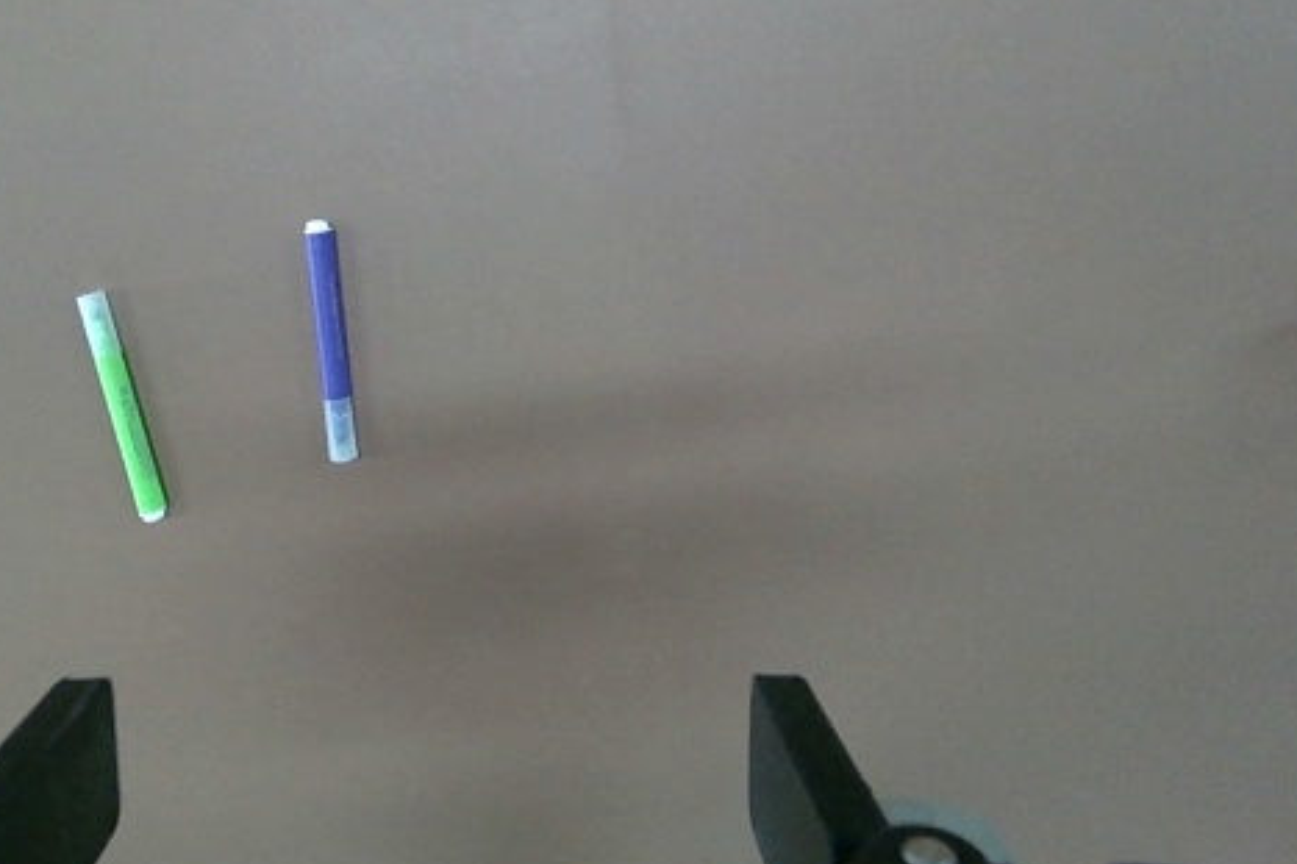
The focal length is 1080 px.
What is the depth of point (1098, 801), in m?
0.598
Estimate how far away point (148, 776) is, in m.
0.632
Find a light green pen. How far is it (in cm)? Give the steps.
Location: (95, 309)
Endpoints: (91, 295), (156, 520)
Size in the image = √((156 - 91)² + (520 - 295)²) = 234 px
Physical size ≈ 13.0 cm
Depth = focal length · physical size / size in the image = 1080 · 13.0 / 234 = 60.0 cm
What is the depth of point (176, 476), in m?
0.606
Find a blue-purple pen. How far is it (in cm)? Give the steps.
Location: (318, 234)
Endpoints: (319, 219), (344, 463)
Size in the image = √((344 - 319)² + (463 - 219)²) = 245 px
Physical size ≈ 13.5 cm
Depth = focal length · physical size / size in the image = 1080 · 13.5 / 245 = 59.5 cm
